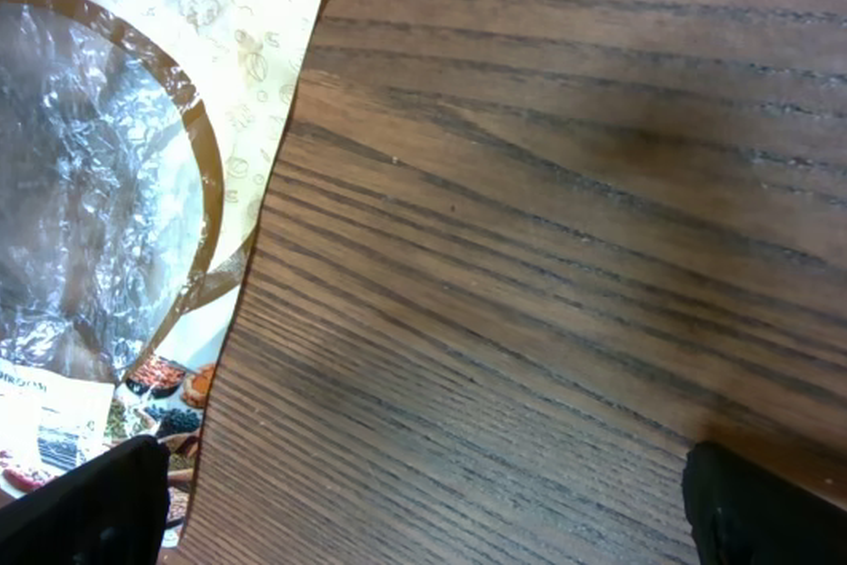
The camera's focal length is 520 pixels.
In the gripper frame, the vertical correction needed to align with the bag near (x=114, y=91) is six centimetres up.
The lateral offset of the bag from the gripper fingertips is seven centimetres left.
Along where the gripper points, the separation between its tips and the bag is five centimetres.
